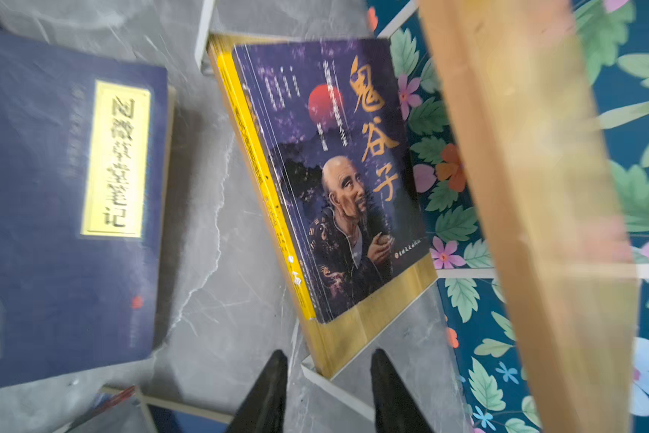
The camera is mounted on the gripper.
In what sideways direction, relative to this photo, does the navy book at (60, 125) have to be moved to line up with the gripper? right
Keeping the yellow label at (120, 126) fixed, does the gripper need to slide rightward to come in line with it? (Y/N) N
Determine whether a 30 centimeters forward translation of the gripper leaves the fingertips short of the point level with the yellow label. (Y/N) N
